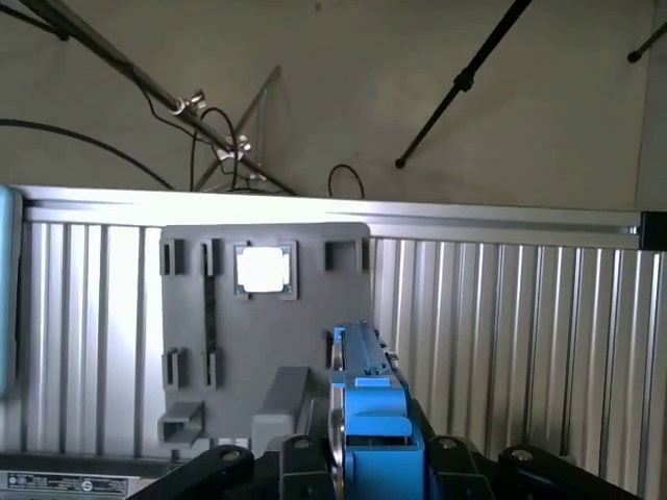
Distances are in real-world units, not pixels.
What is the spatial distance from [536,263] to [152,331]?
39.6 cm

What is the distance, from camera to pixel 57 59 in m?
1.238

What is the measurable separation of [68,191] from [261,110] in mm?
903

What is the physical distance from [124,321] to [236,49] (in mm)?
1076

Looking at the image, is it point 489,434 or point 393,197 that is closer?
point 489,434

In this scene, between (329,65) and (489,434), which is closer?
(489,434)

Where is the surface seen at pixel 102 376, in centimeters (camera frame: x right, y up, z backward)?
(-23.7, -12.5, -41.9)

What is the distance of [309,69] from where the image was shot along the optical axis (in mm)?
1235

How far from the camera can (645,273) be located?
411mm

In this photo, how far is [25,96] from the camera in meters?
1.240

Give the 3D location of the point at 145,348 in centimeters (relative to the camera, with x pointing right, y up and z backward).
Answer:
(-19.2, -9.6, -41.7)

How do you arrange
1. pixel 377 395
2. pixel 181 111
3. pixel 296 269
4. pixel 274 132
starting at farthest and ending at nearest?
pixel 274 132 > pixel 181 111 > pixel 296 269 > pixel 377 395

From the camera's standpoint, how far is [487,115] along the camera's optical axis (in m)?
1.239

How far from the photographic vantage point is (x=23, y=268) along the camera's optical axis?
16.31 inches

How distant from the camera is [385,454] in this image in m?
0.096

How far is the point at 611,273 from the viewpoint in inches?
16.21

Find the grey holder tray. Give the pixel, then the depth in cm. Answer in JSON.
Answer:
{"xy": [266, 332], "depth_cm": 40.8}

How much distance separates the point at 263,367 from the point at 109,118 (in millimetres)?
1154

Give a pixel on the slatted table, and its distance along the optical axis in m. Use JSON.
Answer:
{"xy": [499, 344], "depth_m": 0.414}
